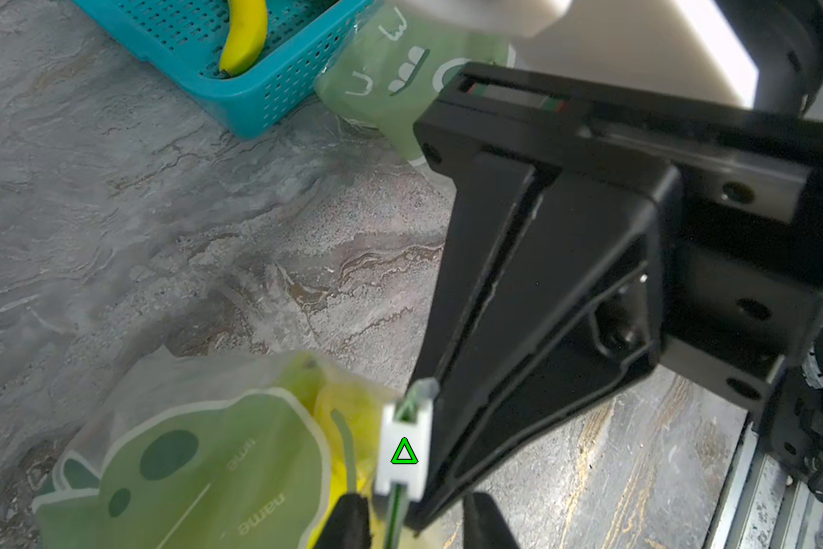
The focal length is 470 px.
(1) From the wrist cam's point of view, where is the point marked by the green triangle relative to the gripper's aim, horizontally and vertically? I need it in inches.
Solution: left 0.1 inches, up 0.5 inches
